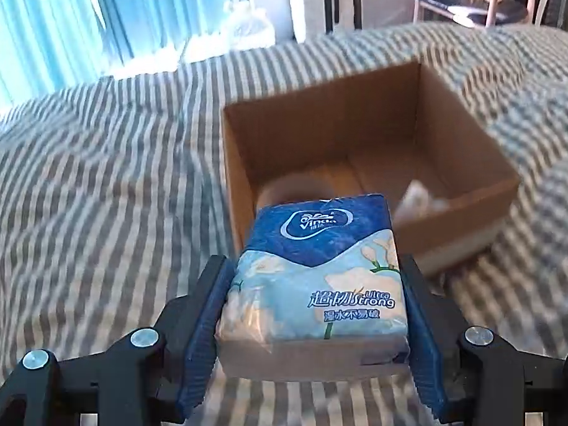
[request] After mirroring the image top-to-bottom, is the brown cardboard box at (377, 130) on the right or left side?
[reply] Right
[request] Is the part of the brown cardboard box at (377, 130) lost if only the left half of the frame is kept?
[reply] Yes
